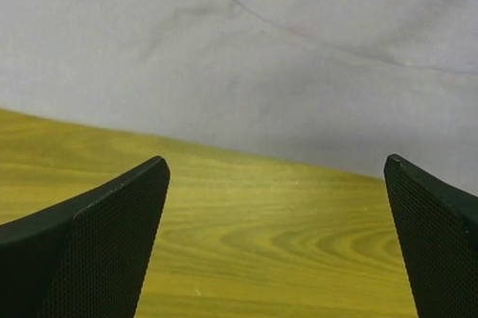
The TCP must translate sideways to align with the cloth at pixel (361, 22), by 4.8cm right.
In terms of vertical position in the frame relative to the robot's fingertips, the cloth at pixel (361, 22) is further up.
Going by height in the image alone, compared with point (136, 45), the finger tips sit lower.
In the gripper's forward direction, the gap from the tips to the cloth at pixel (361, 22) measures 9.5cm.
